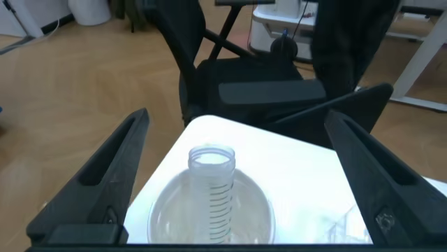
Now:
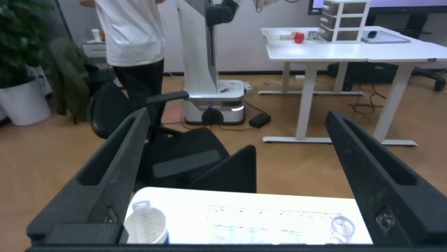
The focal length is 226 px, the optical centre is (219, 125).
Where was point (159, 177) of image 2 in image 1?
[226, 103]
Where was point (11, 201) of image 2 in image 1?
[69, 98]
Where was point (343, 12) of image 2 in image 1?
out of view
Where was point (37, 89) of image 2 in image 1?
out of view
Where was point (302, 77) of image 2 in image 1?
[416, 17]
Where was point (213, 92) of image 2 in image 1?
[293, 15]
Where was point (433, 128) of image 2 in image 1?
out of view
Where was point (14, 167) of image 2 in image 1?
[74, 66]
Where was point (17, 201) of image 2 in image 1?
[74, 99]
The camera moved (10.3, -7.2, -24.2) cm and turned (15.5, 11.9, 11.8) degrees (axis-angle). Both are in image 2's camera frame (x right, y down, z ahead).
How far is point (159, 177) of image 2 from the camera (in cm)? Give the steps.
Match in image 1: (226, 103)
Lens distortion: small
Corrected for the turn = (226, 103) rotated by (-15.5, -11.9, -11.8) degrees = (180, 169)
Shift in x = 180 − 159 = 21 px
Pixels from centre = 180 − 219 = -39 px
Depth = (focal length × move right − pixels from centre × move ahead) / shift = (226 × 10.3 − (-39) × (-24.2)) / 21 = (2327.8 − 943.8) / 21 = 1384 / 21 = 65.9 cm
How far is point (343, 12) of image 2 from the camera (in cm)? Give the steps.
Match in image 1: out of view, so can't triangulate
Estimated depth ≈ 160.2 cm
